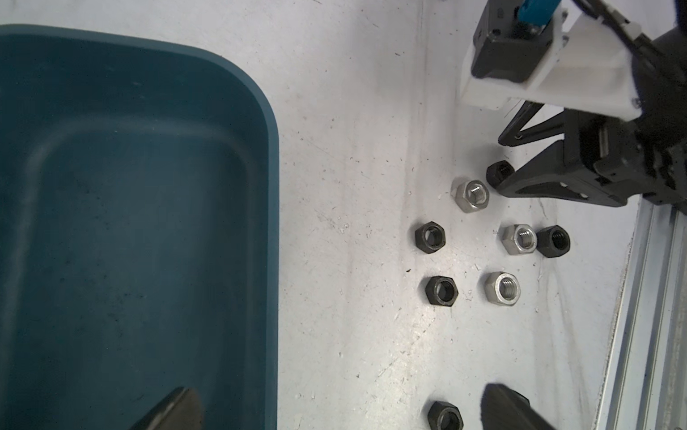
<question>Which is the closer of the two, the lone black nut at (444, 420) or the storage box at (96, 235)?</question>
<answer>the storage box</answer>
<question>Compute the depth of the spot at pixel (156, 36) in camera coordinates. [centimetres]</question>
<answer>approximately 21.9 centimetres</answer>
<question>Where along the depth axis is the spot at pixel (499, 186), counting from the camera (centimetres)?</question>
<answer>approximately 26.0 centimetres</answer>
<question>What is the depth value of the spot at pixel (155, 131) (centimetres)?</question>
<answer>approximately 20.2 centimetres</answer>
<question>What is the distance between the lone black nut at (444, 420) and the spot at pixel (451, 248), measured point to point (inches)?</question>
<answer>approximately 4.6 inches</answer>
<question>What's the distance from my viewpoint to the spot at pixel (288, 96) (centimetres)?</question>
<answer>approximately 23.6 centimetres</answer>
